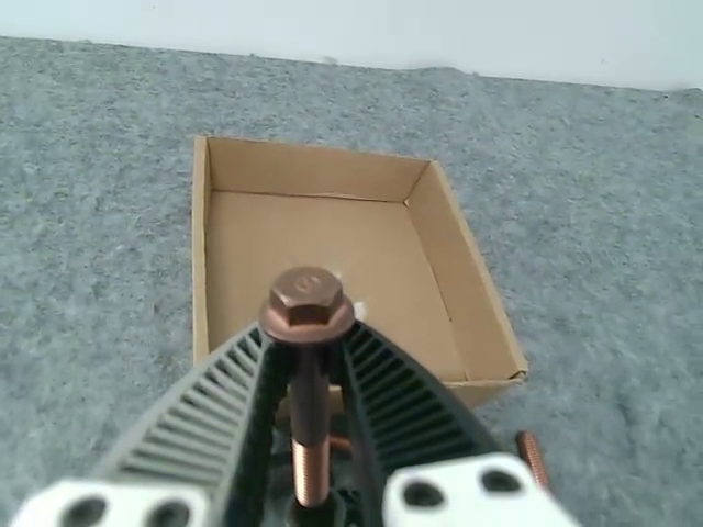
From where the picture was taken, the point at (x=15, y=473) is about 20 centimetres away.
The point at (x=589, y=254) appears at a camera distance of 40 centimetres.
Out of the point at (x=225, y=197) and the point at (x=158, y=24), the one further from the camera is the point at (x=158, y=24).
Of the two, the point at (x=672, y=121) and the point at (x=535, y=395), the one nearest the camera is the point at (x=535, y=395).
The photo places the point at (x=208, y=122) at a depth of 38 centimetres.
